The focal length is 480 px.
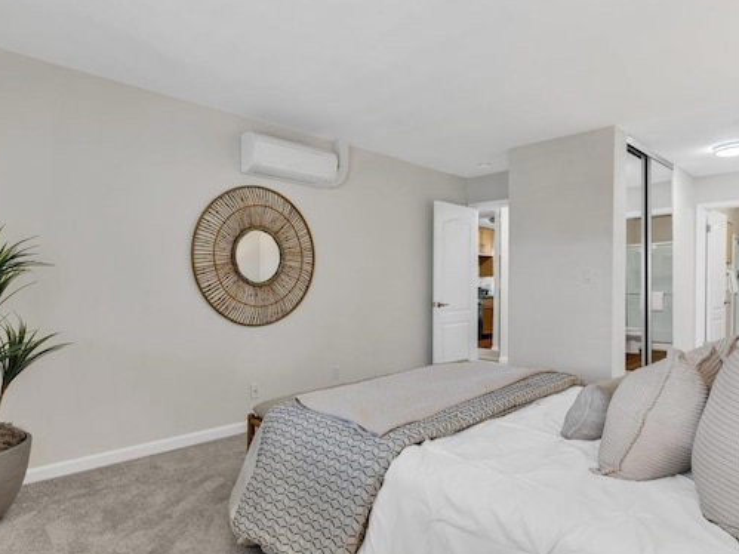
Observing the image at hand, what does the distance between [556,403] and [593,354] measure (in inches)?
76.5

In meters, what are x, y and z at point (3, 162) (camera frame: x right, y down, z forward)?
(-2.03, -0.64, 2.56)

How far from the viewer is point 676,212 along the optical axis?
5055mm

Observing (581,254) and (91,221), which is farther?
(581,254)

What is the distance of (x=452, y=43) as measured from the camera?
257 centimetres

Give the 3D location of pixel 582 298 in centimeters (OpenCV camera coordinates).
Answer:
(173, 18, 405)

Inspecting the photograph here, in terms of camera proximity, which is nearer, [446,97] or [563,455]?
[563,455]

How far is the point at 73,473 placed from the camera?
274cm

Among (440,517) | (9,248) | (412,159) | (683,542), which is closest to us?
(683,542)

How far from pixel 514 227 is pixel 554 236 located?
1.22 ft

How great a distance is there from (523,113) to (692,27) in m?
1.24

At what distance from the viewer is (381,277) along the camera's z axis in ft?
15.5

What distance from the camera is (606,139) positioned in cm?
395

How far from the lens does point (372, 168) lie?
15.2ft

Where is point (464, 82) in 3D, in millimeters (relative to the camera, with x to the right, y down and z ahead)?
(584, -1213, 3070)

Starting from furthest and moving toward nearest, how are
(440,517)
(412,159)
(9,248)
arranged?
(412,159) → (9,248) → (440,517)

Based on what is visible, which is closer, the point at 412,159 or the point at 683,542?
the point at 683,542

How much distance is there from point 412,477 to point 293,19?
2.09 metres

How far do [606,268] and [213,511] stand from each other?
331 cm

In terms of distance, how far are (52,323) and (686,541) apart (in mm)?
3039

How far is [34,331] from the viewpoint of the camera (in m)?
2.62

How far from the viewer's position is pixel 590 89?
10.5ft

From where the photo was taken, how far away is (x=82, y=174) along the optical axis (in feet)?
9.30
